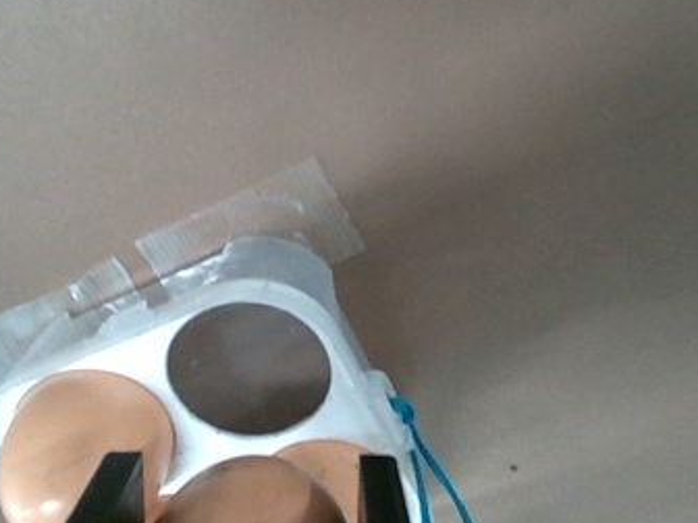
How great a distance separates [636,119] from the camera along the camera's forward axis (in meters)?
0.208

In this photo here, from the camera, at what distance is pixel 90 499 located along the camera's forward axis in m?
0.139

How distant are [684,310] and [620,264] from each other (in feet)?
0.080

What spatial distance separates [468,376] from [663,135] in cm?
8.6

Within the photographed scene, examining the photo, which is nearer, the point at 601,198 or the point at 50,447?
the point at 50,447

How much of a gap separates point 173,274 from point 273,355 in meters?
0.041

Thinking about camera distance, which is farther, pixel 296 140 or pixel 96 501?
pixel 296 140

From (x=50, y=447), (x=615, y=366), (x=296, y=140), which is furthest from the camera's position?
(x=615, y=366)

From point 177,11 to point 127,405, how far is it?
9.7 cm

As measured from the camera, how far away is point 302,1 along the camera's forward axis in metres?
0.194

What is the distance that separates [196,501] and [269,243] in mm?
83

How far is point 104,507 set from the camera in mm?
136

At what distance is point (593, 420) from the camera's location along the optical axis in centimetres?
24.7

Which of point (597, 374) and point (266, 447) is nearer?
point (266, 447)

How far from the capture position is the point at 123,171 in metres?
0.211

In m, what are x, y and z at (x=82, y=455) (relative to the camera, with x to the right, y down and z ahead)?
(-0.061, 0.044, 0.183)

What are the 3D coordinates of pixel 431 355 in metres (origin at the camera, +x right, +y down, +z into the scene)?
(0.023, 0.027, 0.237)

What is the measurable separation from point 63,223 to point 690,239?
6.75 inches

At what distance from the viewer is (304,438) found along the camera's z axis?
20.9 cm

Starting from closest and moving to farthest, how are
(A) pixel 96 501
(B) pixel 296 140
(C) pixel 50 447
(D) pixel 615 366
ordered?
(A) pixel 96 501, (C) pixel 50 447, (B) pixel 296 140, (D) pixel 615 366

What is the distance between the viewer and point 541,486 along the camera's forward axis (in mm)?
257

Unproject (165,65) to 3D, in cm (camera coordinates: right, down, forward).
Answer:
(-4.7, -5.0, 20.0)

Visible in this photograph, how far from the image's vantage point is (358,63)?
201 mm
